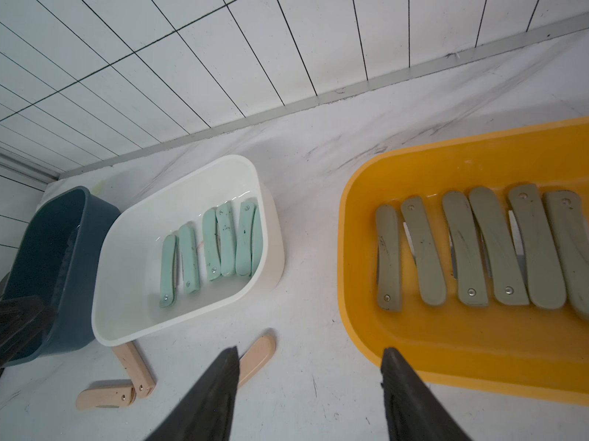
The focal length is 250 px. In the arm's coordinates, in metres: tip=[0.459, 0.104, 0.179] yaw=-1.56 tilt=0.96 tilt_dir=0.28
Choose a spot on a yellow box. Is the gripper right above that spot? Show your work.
Yellow box: at (355, 306)
Spot straight below the gripper: (359, 355)
Error right in the picture ≈ -0.004 m
Error up in the picture ≈ 0.034 m
Picture right, in the arm's axes = (cos(yaw), sin(yaw)) = (cos(-1.56), sin(-1.56)) = (0.011, -1.000)
Picture up, in the arm's axes = (-sin(yaw), cos(yaw)) = (1.000, 0.011)
Move = error right × picture right + error up × picture up = -0.004 × (0.011, -1.000) + 0.034 × (1.000, 0.011) = (0.034, 0.004) m
Goal = tip + move = (0.459, 0.104) + (0.034, 0.004) = (0.493, 0.108) m
Length of the move = √(0.034² + 0.004²) = 0.034 m
Lined up (within 0.02 m)? 0.034 ≥ 0.02, so no
